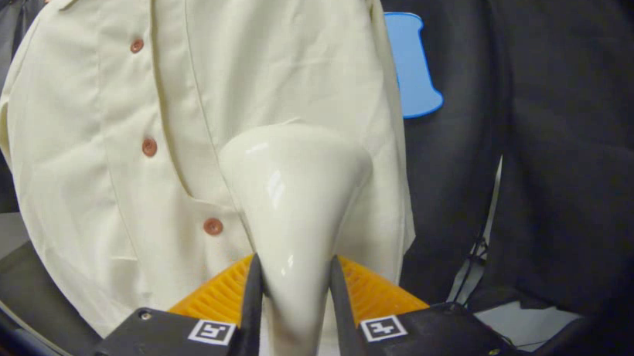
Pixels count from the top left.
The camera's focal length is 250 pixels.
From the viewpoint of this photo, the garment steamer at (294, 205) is 0.141 metres away.
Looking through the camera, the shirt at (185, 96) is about 0.162 metres away.
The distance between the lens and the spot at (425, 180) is 0.636 metres.
